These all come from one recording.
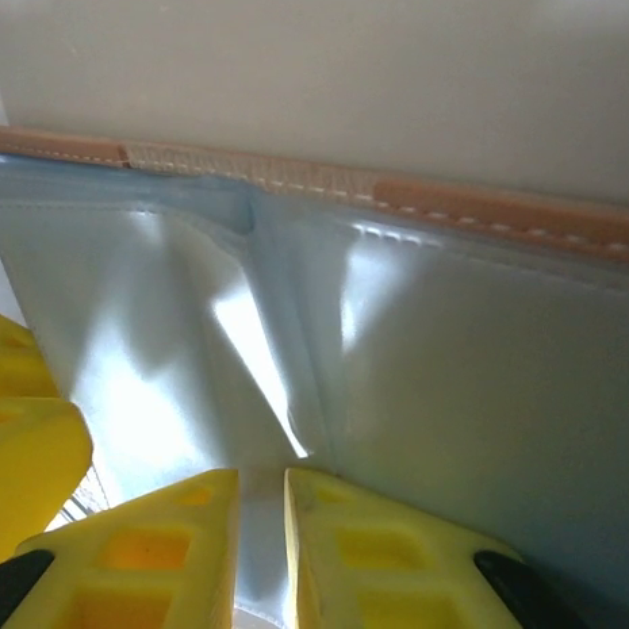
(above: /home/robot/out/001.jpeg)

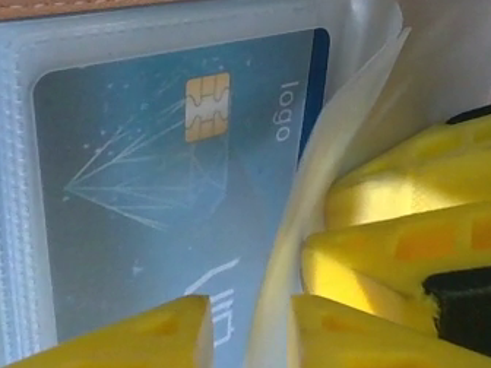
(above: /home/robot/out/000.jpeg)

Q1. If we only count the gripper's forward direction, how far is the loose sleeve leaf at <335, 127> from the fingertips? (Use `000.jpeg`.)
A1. Estimated 0.039 m.

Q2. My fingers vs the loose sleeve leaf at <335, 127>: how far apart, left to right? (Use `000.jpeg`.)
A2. Looks like 0.018 m right.

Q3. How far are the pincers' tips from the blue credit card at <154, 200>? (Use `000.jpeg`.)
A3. The fingertips are 0.026 m from the blue credit card at <154, 200>.

